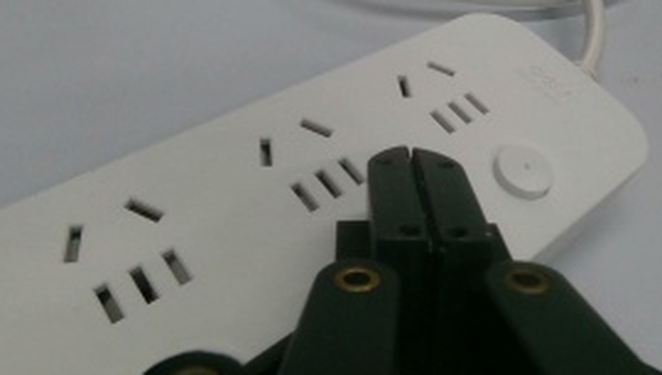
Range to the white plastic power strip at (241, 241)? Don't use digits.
one hundred five millimetres
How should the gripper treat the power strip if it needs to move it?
Grip it by the sides of its casing, keep the jaws out of the slots, and avoid tugging on the cord.
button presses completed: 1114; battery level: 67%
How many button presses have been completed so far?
1114 button presses have been completed so far.
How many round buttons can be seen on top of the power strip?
There is one round button on top of the power strip.
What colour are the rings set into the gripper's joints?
Brass or gold
